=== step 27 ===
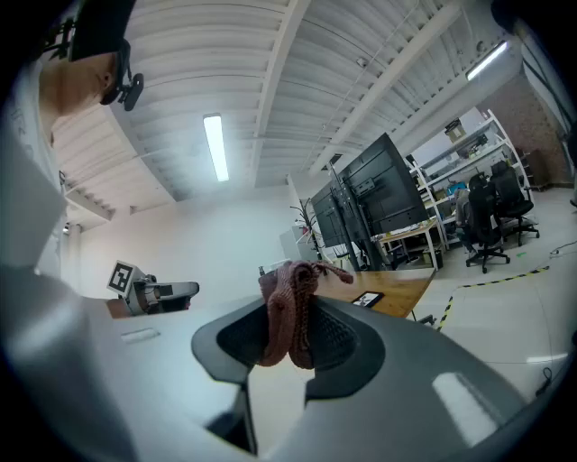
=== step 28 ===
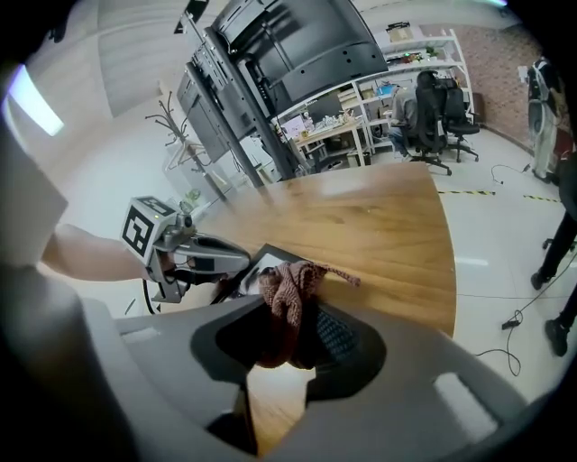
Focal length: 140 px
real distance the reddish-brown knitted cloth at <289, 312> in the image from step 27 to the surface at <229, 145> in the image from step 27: 2.45 meters
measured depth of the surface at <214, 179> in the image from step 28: 1.02 meters
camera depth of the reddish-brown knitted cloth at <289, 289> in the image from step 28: 0.09 meters
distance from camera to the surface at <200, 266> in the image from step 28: 0.16 meters
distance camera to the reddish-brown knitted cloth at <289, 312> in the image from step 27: 0.09 meters
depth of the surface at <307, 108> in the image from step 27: 1.60 meters
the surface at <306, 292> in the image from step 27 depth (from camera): 0.10 meters
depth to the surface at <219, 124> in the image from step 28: 0.49 meters
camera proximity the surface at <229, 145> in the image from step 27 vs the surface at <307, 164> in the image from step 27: The surface at <229, 145> in the image from step 27
